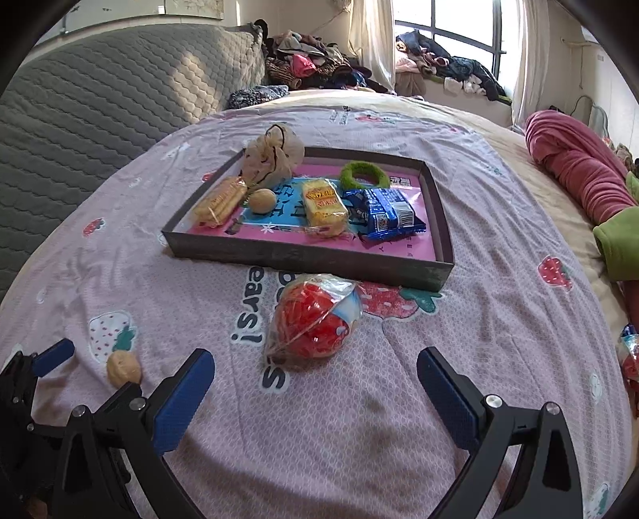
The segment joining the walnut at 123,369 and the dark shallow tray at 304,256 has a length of 0.182 m.
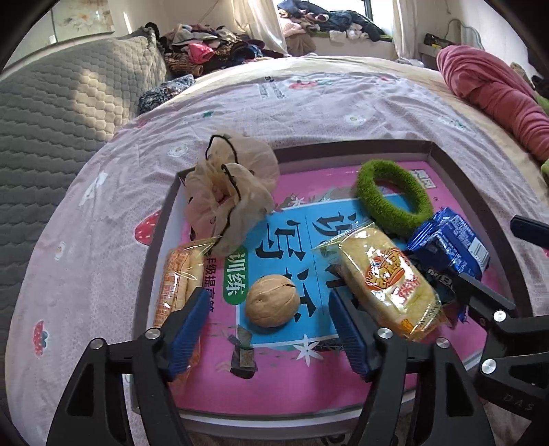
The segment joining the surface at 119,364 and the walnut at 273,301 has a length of 0.089 m.
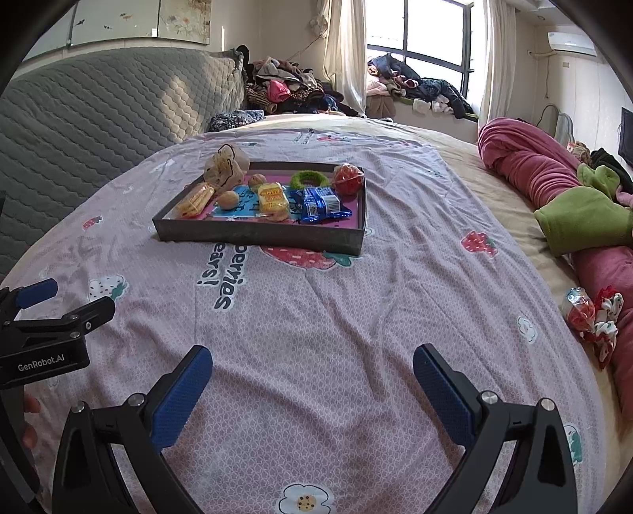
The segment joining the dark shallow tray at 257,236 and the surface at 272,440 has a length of 0.226 m.
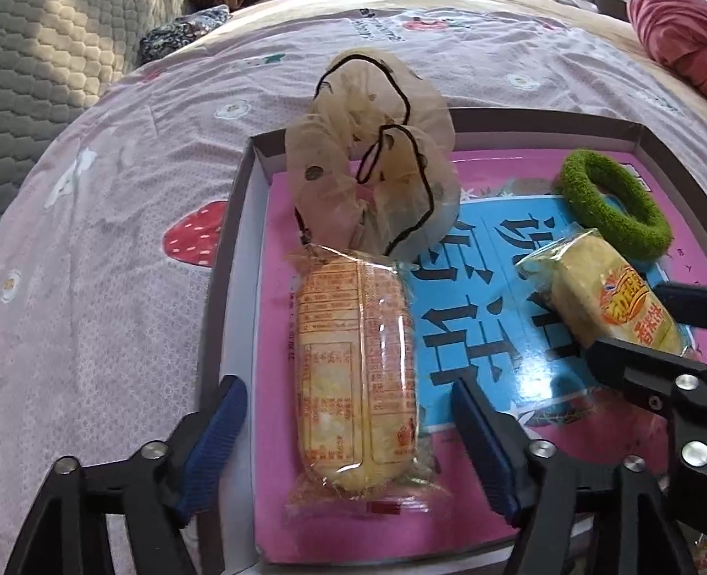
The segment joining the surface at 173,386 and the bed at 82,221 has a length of 0.197 m.
